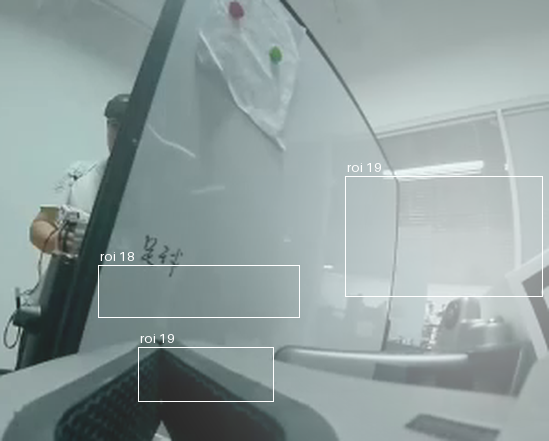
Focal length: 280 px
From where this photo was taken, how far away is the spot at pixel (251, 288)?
About 0.370 metres.
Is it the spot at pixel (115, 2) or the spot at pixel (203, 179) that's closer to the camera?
The spot at pixel (203, 179).
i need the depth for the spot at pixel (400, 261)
About 2.089 metres.
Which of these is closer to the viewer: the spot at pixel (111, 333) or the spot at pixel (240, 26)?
The spot at pixel (111, 333).
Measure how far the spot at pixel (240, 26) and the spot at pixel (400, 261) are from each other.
About 2.047 metres.
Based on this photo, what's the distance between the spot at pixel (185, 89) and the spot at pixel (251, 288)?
About 0.260 metres.
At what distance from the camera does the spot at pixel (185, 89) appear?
About 0.271 metres.
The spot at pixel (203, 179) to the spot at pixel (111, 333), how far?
About 0.182 metres.
